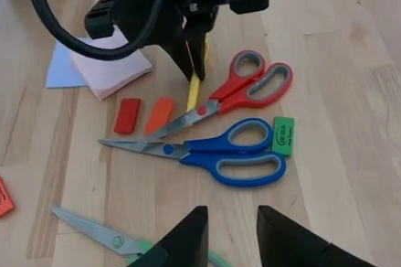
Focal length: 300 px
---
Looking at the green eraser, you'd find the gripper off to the left in this shot.
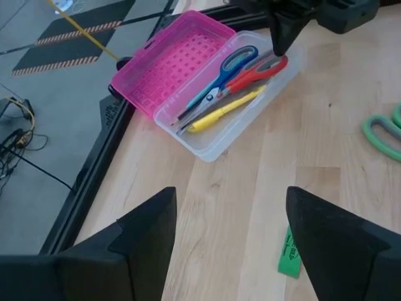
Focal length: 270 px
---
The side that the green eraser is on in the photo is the right.
